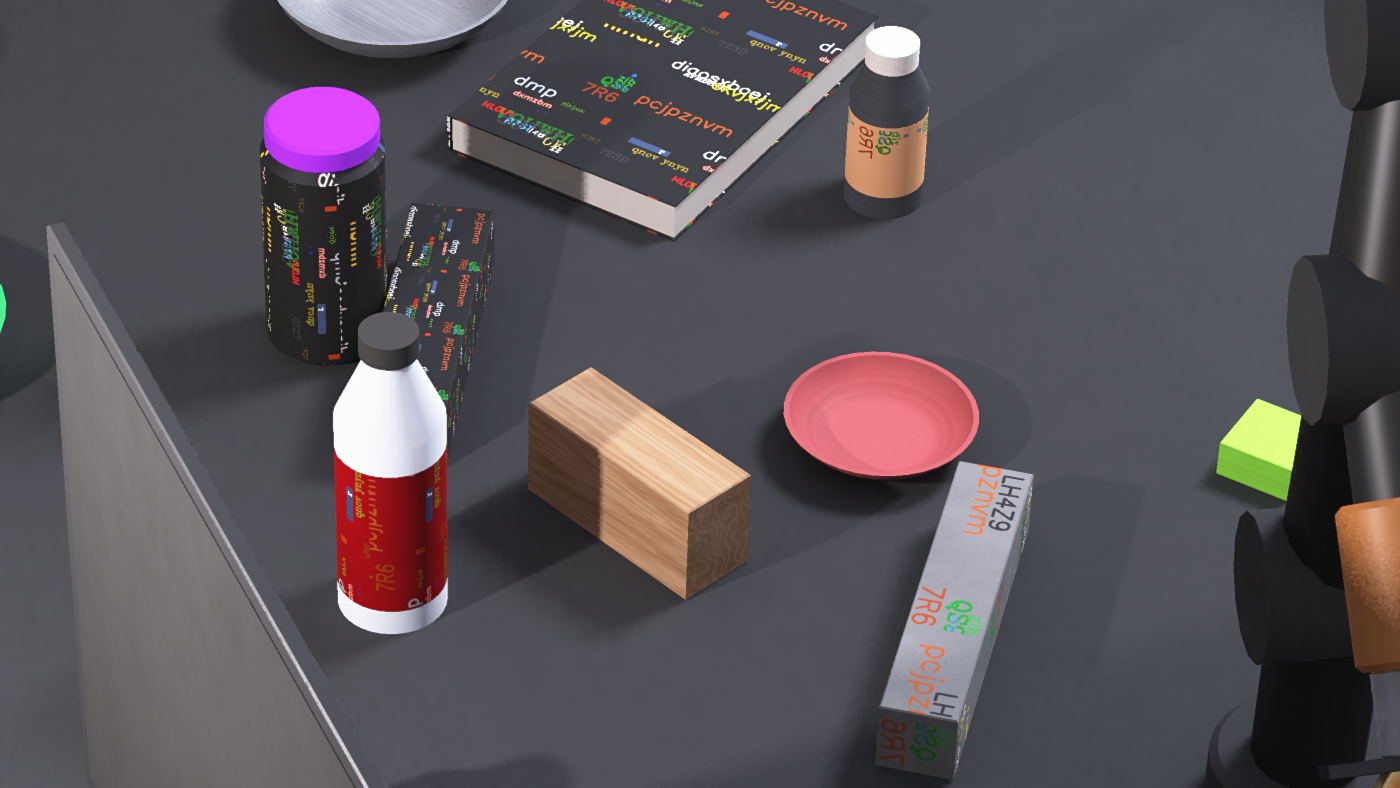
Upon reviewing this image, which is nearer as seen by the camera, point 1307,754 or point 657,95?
point 1307,754

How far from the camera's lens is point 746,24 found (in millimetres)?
2833

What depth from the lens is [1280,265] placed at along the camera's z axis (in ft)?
8.887

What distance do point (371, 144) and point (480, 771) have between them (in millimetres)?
362

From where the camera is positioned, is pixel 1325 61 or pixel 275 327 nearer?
pixel 275 327

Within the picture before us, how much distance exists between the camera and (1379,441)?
2.051 meters

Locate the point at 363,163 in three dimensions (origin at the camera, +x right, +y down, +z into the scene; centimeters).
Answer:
(-17.7, -12.1, 254.1)

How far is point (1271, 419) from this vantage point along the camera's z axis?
2.568 metres

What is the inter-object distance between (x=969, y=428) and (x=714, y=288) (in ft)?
0.636

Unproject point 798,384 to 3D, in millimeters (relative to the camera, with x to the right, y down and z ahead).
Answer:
(53, -5, 2583)

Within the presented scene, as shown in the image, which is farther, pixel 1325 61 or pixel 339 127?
pixel 1325 61

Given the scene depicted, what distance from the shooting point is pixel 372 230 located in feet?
8.423

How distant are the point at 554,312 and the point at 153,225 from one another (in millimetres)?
237

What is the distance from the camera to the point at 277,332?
102.69 inches

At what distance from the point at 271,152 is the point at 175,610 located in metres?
0.628

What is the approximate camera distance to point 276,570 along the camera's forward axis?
248.5cm

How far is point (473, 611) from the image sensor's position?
8.085 ft
